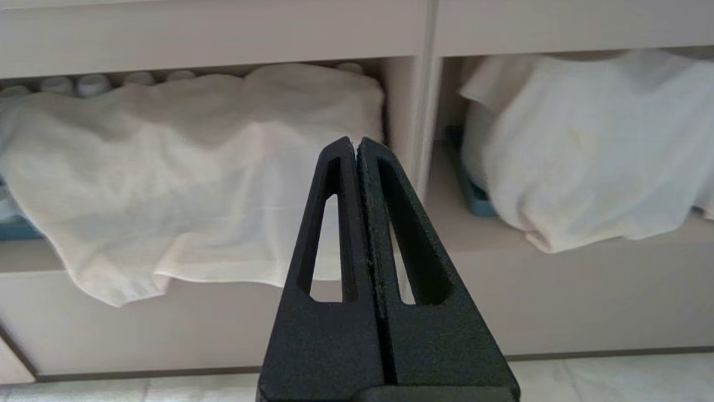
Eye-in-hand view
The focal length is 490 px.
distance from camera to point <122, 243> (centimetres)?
87.5 cm
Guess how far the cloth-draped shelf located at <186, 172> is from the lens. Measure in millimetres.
830 mm
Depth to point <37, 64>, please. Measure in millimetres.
586 mm
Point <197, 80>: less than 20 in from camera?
nope
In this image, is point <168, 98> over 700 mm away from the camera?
yep
